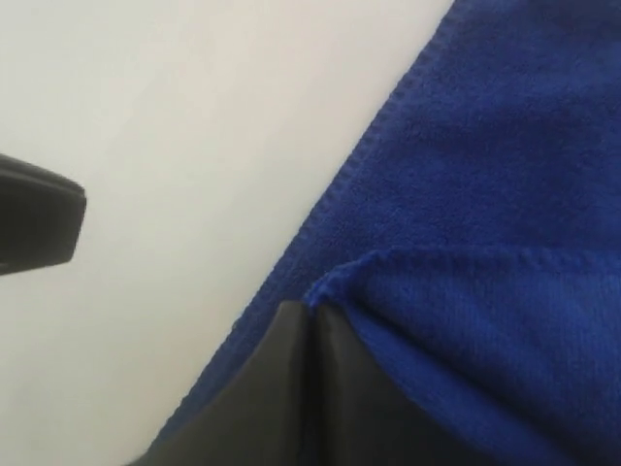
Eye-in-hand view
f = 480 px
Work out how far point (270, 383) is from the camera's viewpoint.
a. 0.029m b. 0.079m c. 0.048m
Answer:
b
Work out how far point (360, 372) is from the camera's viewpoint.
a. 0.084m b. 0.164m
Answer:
a
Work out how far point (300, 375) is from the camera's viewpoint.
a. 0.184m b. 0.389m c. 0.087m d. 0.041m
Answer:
c
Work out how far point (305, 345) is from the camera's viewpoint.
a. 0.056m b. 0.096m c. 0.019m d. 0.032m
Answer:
b
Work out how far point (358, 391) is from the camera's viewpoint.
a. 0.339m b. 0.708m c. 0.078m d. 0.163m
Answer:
c
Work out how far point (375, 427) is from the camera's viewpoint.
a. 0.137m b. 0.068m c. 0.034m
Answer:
b
